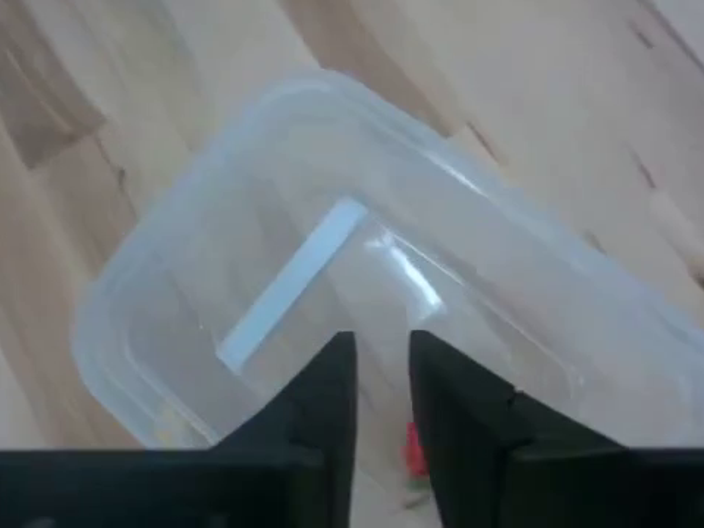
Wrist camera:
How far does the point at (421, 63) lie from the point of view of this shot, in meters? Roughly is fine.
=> Roughly 0.20 meters from the viewpoint.
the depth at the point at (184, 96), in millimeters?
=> Somewhere near 203 millimeters.
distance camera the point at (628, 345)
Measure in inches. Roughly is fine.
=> Close to 7 inches.
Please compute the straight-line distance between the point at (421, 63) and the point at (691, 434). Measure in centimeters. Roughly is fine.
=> Close to 18 centimeters.
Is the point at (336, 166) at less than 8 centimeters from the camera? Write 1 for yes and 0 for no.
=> 0
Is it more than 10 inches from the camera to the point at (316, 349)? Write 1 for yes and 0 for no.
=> 0
